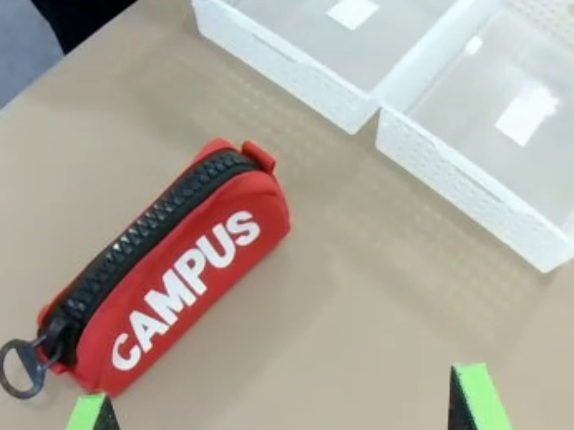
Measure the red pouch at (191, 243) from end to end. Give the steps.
Actual size ~ 21.5 cm
Edges: (61, 372), (274, 163)
Apparent size = sqrt((274 - 61)**2 + (372 - 163)**2) = 298 px
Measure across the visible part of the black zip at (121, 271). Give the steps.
Actual size ~ 19.2 cm
Edges: (44, 352), (237, 151)
Apparent size = sqrt((237 - 44)**2 + (352 - 151)**2) = 279 px
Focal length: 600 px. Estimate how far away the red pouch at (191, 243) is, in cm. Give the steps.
Depth = focal length * actual size / apparent size = 600 * 21.5 / 298 = 43.3 cm
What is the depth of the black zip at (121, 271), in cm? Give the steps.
Depth = focal length * actual size / apparent size = 600 * 19.2 / 279 = 41.3 cm
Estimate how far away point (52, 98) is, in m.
0.560
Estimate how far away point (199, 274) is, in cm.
44.4
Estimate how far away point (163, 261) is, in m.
0.412
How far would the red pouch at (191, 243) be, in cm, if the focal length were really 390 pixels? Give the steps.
Depth = focal length * actual size / apparent size = 390 * 21.5 / 298 = 28.1 cm
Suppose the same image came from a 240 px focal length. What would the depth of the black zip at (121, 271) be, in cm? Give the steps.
Depth = focal length * actual size / apparent size = 240 * 19.2 / 279 = 16.5 cm
